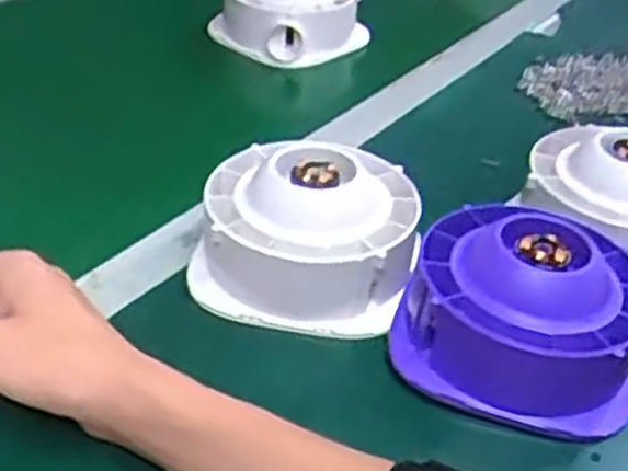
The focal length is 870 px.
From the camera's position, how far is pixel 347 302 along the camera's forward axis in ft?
1.672

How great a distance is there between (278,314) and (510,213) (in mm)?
146

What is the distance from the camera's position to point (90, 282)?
20.39 inches

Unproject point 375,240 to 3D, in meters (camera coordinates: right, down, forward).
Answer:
(0.035, 0.003, 0.493)

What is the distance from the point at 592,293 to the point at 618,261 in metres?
0.047

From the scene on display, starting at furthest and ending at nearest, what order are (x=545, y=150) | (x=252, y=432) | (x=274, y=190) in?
1. (x=545, y=150)
2. (x=274, y=190)
3. (x=252, y=432)

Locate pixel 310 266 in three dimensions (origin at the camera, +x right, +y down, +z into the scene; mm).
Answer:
(-2, 17, 482)

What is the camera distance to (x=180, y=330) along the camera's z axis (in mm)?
498

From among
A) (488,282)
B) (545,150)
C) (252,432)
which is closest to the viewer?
(252,432)

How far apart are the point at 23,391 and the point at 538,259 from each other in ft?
0.855

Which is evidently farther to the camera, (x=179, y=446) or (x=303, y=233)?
(x=303, y=233)

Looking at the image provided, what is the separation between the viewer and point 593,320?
1.451 ft

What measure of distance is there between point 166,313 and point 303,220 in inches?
3.70

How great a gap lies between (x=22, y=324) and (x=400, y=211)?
0.734 feet

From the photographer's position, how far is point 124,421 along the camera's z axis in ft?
1.249

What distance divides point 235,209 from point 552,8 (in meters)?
0.559

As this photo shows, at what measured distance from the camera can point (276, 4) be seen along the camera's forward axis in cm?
78.8

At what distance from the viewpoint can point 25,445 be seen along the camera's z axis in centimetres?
41.3

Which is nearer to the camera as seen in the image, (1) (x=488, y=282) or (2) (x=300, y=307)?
(1) (x=488, y=282)

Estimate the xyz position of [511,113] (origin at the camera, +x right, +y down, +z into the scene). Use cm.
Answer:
(17.6, -10.9, 77.2)

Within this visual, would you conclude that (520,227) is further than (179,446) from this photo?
Yes

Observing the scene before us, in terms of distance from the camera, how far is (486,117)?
2.584 ft

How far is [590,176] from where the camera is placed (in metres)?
0.555
